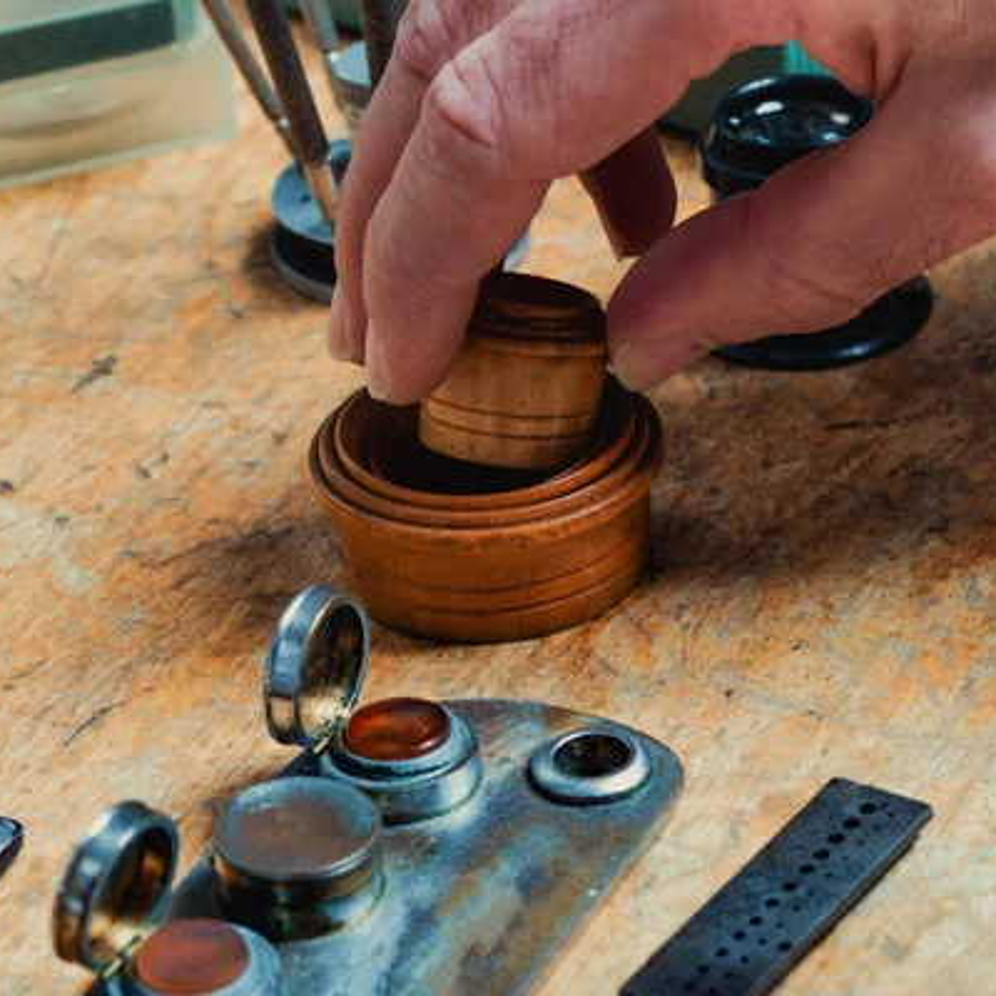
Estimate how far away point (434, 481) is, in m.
0.606
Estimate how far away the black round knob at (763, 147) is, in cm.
66.9
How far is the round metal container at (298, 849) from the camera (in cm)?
53.0
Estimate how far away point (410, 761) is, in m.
0.553
